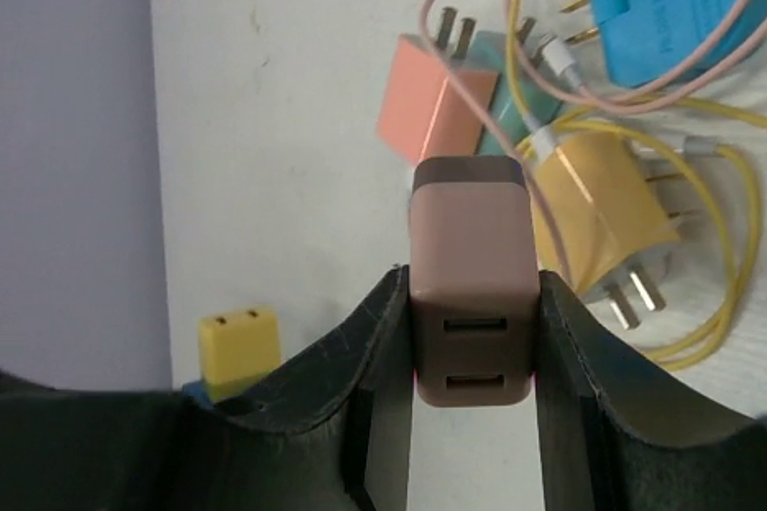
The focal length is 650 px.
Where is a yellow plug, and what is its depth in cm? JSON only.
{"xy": [618, 230], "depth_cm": 19.0}
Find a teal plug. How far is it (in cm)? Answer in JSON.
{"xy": [493, 50], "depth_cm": 25.2}
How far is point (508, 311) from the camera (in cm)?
12.5
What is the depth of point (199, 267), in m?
0.640
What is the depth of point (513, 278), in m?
0.124
